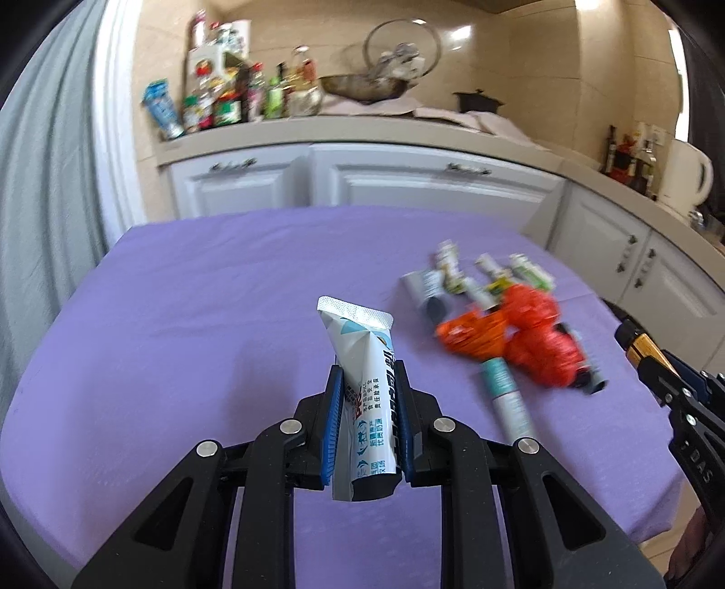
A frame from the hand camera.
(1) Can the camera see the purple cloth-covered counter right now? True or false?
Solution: true
